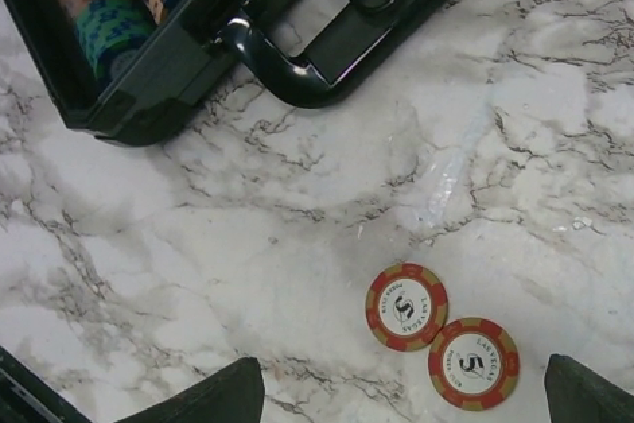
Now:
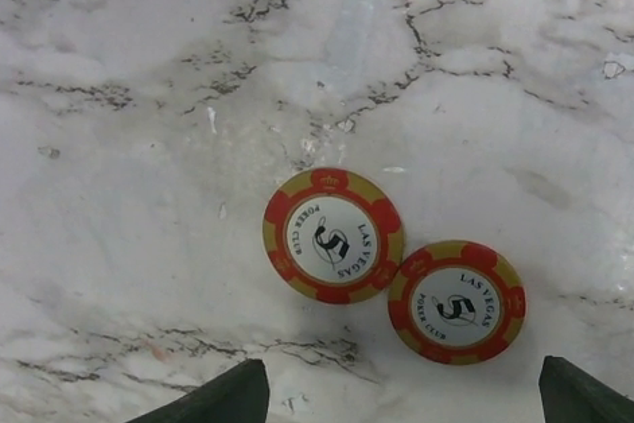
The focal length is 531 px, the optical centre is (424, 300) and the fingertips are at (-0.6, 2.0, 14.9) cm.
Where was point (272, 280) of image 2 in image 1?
[363, 330]
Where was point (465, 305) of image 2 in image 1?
[477, 361]
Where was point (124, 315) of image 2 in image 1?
[269, 343]
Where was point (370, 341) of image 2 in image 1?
[412, 384]
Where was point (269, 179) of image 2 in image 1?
[380, 268]
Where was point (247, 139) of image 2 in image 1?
[374, 244]
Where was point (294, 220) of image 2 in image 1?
[386, 291]
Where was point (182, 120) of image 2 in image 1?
[344, 231]
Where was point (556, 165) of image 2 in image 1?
[544, 276]
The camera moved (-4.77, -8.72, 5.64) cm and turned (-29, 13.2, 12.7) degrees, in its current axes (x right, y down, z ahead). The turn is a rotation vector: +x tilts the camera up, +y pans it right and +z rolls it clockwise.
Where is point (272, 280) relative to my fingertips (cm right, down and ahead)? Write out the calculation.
Match in image 1: (363, 330)
Lens distortion: small
Corrected for the turn = (363, 330) rotated by (29, -13.2, -12.7) degrees = (194, 70)
Shift in y = 70 - 280 = -210 px
Pixels from centre = 70 - 300 = -230 px
Depth = (focal length · move down - pixels from centre · move ahead) / shift = (531 · (-8.72) - (-230) · 5.64) / (-210) = (-4630.32 - (-1297.2)) / (-210) = -3333.12 / (-210) = 15.9 cm
Right of the camera = (x - centre x) · depth / focal length = (272 - 424) · 15.9 / 531 = -4.6 cm
Down from the camera = (y - centre y) · depth / focal length = (280 - 300) · 15.9 / 531 = -0.6 cm
Offset = (right, down, depth) - fingertips = (-4.6, -0.6, 15.9) - (-0.6, 2.0, 14.9) = (-4.0, -2.6, 1.0) cm
If I closed now, would that point be between the fingertips? no
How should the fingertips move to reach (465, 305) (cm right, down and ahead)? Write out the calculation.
Match in image 1: (477, 361)
Lens distortion: small
Corrected for the turn = (477, 361) rotated by (29, -13.2, -12.7) degrees = (333, 81)
Shift in y = 81 - 305 = -224 px
Pixels from centre = 81 - 300 = -219 px
Depth = (focal length · move down - pixels from centre · move ahead) / shift = (531 · (-8.72) - (-219) · 5.64) / (-224) = (-4630.32 - (-1235.16)) / (-224) = -3395.16 / (-224) = 15.2 cm
Right of the camera = (x - centre x) · depth / focal length = (465 - 424) · 15.2 / 531 = 1.2 cm
Down from the camera = (y - centre y) · depth / focal length = (305 - 300) · 15.2 / 531 = 0.1 cm
Offset = (right, down, depth) - fingertips = (1.2, 0.1, 15.2) - (-0.6, 2.0, 14.9) = (1.8, -1.9, 0.3) cm
If I closed now, would that point be between the fingertips? no
